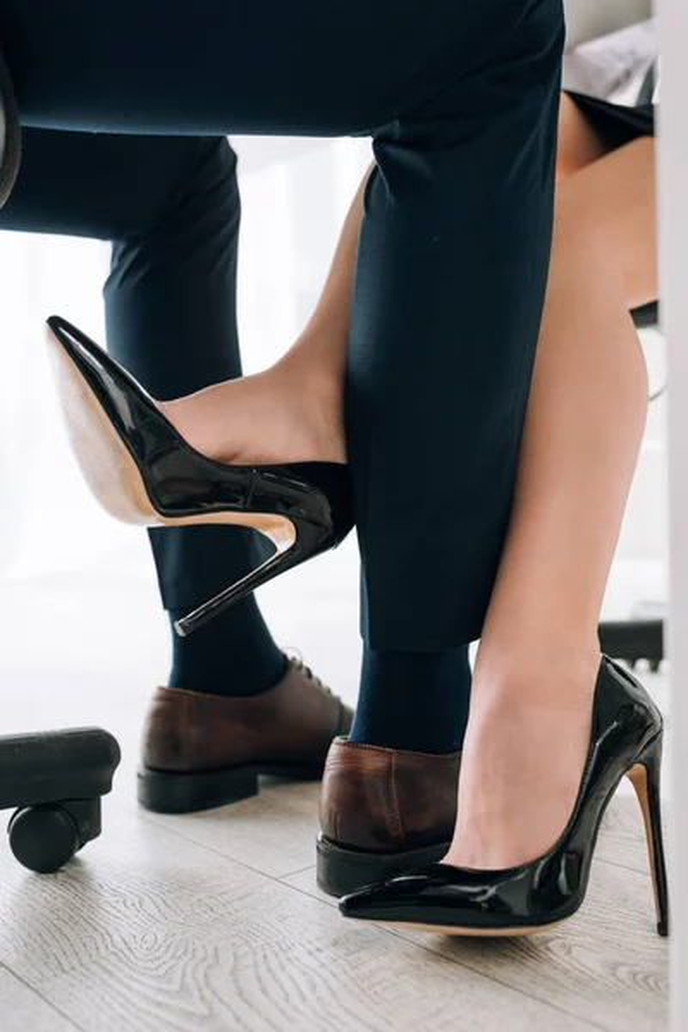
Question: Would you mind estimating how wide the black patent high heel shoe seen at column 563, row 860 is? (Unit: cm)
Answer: 8.0 centimetres, roughly.

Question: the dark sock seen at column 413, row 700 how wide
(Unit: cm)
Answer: That'd be about 7.8 centimetres.

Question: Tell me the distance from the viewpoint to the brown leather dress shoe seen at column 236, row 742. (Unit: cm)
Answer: It's roughly 134.9 centimetres from the lens.

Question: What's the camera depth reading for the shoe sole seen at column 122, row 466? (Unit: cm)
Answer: Depth: 102.3 centimetres.

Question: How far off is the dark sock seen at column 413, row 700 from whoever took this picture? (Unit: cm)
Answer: I'd say 111.9 centimetres.

